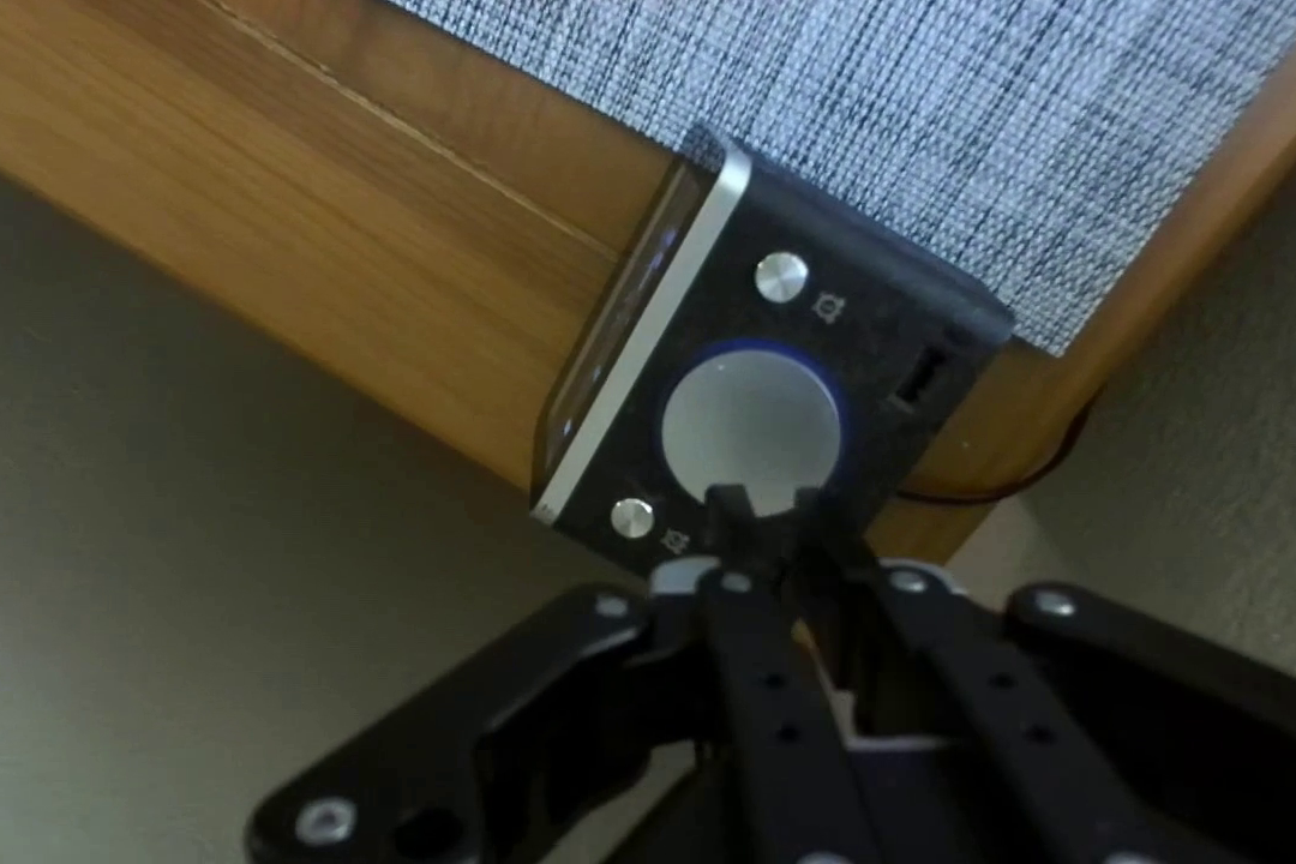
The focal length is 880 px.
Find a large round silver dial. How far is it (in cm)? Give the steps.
Position in the image: (747, 421)
Opposite edges: (665, 408), (839, 449)
Size in the image = √((839 - 665)² + (449 - 408)²) = 179 px
Actual size ≈ 3.7 cm
Depth = focal length × actual size / size in the image = 880 × 3.7 / 179 = 18.2 cm
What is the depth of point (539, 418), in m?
0.250
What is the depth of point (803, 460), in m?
0.186
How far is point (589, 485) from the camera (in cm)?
19.8
